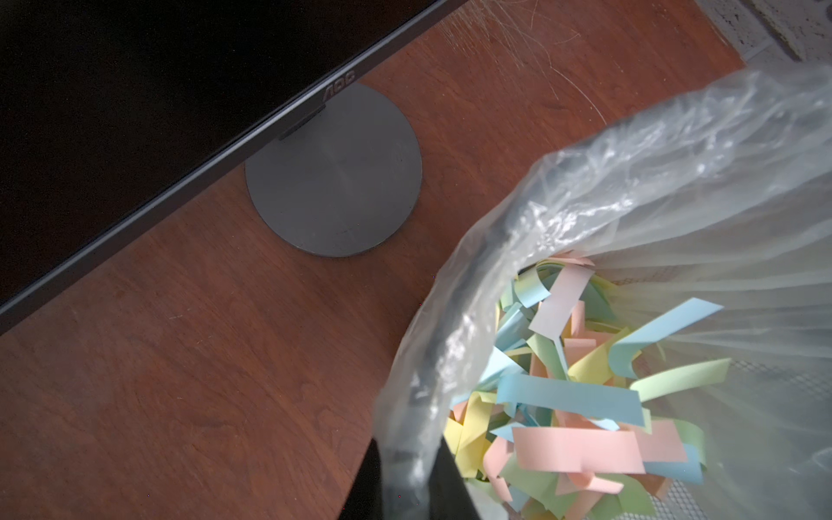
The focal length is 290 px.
Length of the pink sticky note at pixel <567, 450>?
A: 13 cm B: 7 cm
Answer: B
the monitor vs the pink sticky note at pixel <567, 450>, which is further away
A: the pink sticky note B: the monitor
Answer: A
